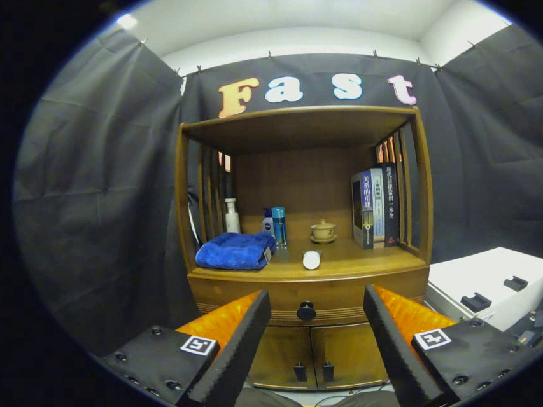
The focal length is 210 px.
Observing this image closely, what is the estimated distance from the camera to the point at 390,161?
1.857ft

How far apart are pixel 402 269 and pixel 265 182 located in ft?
1.951

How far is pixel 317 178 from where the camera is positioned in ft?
2.512

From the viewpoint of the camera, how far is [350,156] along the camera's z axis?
740 mm

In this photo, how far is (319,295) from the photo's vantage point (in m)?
0.383

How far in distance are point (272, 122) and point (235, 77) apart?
4.127 feet

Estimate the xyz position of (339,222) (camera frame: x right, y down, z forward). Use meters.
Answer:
(0.252, 0.083, 0.745)

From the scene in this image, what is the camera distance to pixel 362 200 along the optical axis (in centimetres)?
54.3

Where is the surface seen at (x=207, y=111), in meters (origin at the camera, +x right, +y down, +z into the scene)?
(-0.497, -0.756, 1.340)

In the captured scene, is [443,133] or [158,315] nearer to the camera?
[158,315]

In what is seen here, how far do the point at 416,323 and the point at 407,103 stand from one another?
1701 mm

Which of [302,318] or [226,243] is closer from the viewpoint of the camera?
[302,318]

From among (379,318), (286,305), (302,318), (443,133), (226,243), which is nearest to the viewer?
(379,318)

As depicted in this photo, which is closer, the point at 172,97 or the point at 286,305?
the point at 286,305

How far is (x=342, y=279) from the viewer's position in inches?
14.74

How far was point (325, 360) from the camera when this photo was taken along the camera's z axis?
0.391 m

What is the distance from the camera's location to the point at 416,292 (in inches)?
13.35

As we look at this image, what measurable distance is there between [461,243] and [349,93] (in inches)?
58.74

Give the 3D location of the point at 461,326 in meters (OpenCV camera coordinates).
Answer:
(0.080, 0.065, 0.046)

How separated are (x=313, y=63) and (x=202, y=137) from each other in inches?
53.45

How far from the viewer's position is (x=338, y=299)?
0.375 metres

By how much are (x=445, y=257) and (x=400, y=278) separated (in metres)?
1.152

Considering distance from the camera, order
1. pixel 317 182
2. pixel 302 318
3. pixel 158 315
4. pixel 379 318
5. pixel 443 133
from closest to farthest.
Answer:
pixel 379 318 < pixel 302 318 < pixel 317 182 < pixel 158 315 < pixel 443 133
